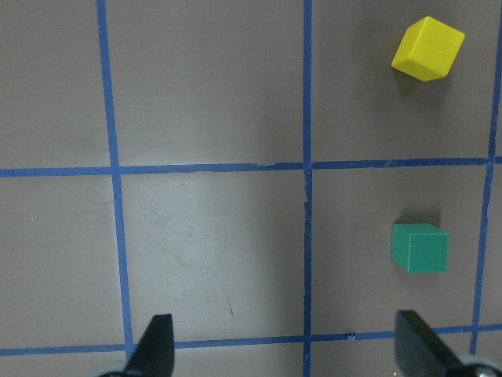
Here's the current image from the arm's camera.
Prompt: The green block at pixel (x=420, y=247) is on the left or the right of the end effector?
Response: right

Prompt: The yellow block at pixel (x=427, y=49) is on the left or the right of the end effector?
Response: right

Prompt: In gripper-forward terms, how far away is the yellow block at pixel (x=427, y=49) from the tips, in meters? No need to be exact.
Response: roughly 0.26 m

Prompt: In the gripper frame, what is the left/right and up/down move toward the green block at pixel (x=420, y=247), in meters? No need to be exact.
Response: right: 0.19 m, down: 0.04 m

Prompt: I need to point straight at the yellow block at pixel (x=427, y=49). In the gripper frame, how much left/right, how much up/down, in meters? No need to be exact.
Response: right: 0.18 m, up: 0.19 m

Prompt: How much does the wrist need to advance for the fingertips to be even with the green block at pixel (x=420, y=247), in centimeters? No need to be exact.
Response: roughly 27 cm

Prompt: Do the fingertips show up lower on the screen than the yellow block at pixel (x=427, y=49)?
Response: yes

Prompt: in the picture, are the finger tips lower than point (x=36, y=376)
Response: no

